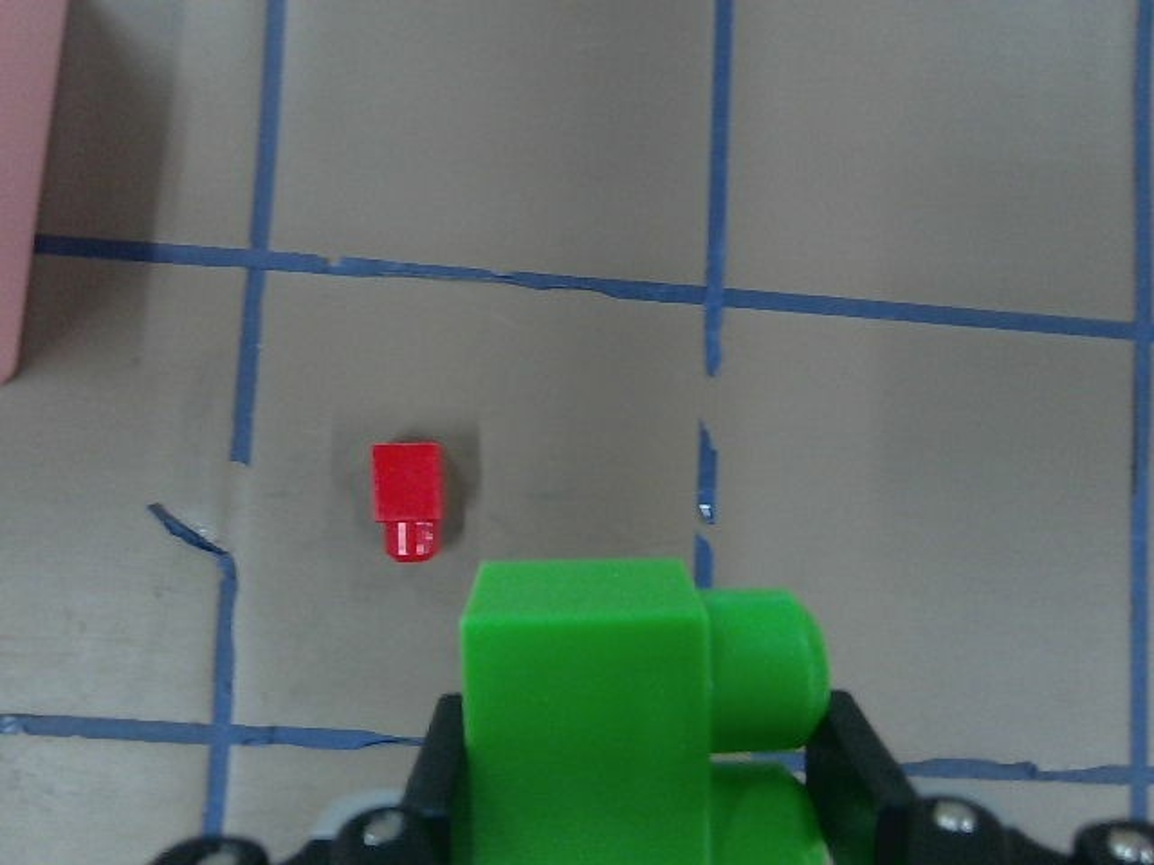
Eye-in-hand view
The green block located at (606, 676) sits, compared with the red block located at (406, 467), to the right in the photo.
the green block located at (606, 676) is the destination; in depth from the camera, the red block located at (406, 467) goes closer
Vertical direction in the photo, the red block located at (406, 467) to the green block located at (606, 676): down.
